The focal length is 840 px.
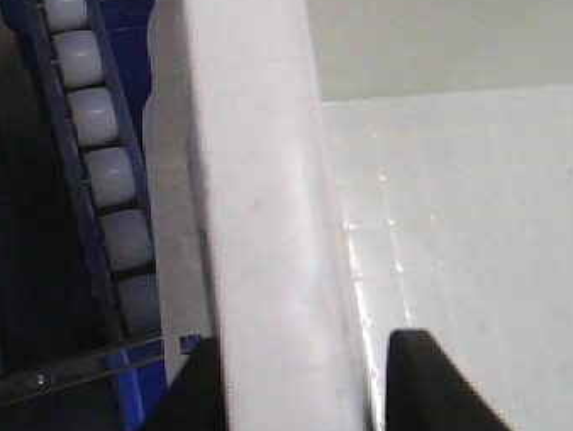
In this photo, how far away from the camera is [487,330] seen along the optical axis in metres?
0.313

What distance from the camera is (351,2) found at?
0.275 meters

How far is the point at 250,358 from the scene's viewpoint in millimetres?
93

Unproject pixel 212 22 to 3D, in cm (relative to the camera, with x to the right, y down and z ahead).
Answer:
(-1.0, -2.5, 10.8)

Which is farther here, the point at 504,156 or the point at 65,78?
the point at 65,78

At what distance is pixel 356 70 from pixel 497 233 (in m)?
0.084

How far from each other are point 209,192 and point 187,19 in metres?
0.024

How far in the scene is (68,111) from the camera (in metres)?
0.388

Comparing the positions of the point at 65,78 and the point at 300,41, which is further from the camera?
the point at 65,78

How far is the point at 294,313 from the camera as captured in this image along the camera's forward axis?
9.6 centimetres

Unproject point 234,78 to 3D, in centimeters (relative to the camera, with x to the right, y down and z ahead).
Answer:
(-0.7, -1.7, 10.5)

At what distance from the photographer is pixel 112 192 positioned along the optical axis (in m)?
0.380

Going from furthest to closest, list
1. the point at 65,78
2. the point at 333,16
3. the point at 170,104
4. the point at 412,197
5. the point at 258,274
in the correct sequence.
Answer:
the point at 65,78, the point at 412,197, the point at 333,16, the point at 170,104, the point at 258,274

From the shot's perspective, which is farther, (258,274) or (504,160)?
(504,160)

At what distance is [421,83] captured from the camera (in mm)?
329

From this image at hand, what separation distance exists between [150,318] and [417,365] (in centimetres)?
27.8

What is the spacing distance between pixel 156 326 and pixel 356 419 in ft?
0.945

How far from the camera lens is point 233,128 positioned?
10.3 cm

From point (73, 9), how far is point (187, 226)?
8.92 inches

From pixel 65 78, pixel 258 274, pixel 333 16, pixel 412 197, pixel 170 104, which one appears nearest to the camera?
pixel 258 274

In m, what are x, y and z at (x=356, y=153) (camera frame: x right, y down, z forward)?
(0.029, -0.026, 0.345)

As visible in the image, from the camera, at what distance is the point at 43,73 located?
39.1cm

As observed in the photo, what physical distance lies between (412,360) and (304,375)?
0.016 m
